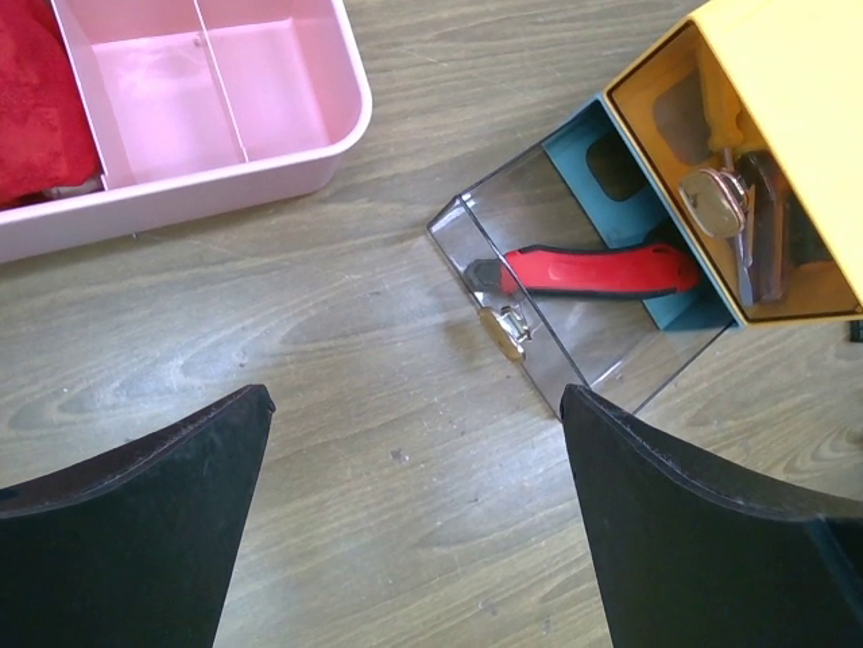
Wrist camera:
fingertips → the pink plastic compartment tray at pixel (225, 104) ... 25.2 centimetres
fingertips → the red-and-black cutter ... 25.7 centimetres
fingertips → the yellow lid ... 24.6 centimetres
